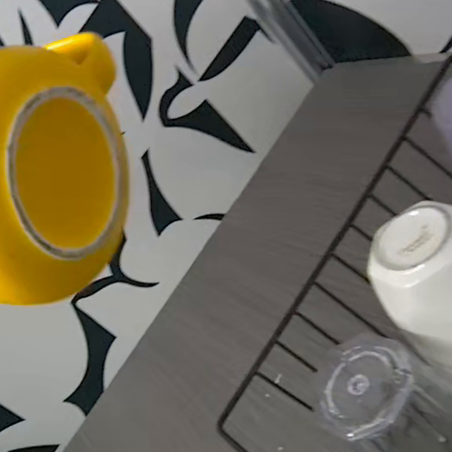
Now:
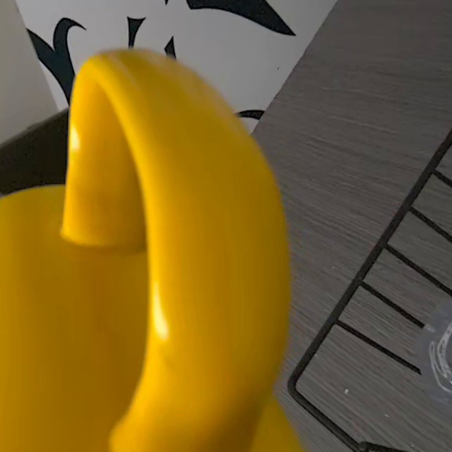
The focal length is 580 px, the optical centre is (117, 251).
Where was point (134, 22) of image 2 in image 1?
hidden
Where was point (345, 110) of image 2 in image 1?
[289, 213]
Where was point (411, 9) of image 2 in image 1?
[344, 134]
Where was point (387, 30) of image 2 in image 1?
[325, 150]
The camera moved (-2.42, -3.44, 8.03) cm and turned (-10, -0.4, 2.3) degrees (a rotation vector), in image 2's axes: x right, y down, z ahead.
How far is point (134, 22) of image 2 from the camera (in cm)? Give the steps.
In image 1: hidden, so can't triangulate
Estimated depth ≈ 62.4 cm
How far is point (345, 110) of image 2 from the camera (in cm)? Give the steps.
In image 1: (289, 213)
Lens distortion: small, but non-square pixels can throw off triangulation
Estimated depth ≈ 56.5 cm
